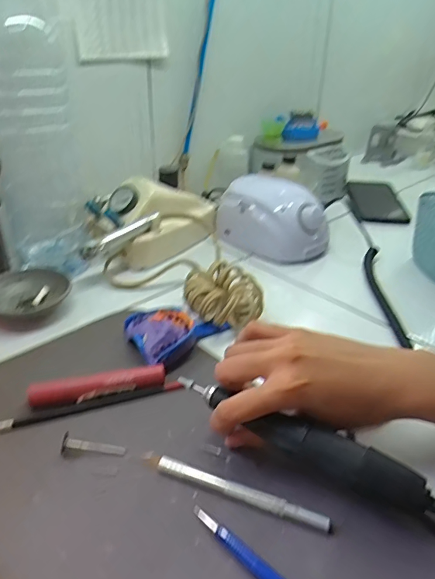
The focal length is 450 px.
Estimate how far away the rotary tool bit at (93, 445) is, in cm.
32.0
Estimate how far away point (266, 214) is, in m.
0.58
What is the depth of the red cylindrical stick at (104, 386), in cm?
36.4
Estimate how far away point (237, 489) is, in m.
0.29
